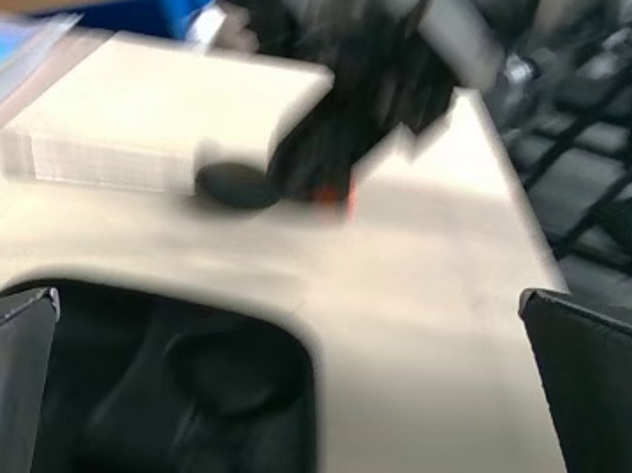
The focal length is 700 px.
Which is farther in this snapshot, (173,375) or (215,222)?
(215,222)

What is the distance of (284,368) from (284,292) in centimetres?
8.7

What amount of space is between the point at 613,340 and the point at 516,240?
0.409m

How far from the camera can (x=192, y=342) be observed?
281 millimetres

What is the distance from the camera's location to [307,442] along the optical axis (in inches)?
9.69

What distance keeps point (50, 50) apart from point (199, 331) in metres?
0.470

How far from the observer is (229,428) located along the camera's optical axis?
0.247 m

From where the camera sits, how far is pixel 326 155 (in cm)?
37.5

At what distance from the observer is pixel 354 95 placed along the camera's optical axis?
1.104 feet

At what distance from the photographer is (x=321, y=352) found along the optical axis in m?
0.328

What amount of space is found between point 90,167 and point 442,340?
25.2 cm

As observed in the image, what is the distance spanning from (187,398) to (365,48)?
170 millimetres

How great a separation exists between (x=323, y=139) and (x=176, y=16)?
62.2cm

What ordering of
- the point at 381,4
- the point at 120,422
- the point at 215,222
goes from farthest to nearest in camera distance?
1. the point at 215,222
2. the point at 381,4
3. the point at 120,422

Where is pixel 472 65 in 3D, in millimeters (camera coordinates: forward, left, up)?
(314, -66, 73)

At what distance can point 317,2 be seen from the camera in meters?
0.308

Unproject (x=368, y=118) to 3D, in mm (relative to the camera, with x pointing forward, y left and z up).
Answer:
(345, -25, 57)

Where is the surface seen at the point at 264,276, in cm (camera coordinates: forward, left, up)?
(37.4, 2.8, -2.2)

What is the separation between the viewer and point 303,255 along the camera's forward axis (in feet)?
1.313

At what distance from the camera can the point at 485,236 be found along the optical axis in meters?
0.477

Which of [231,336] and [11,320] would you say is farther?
[231,336]

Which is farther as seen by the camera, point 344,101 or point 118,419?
point 344,101

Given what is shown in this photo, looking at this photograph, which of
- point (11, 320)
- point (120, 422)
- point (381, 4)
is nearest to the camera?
point (11, 320)
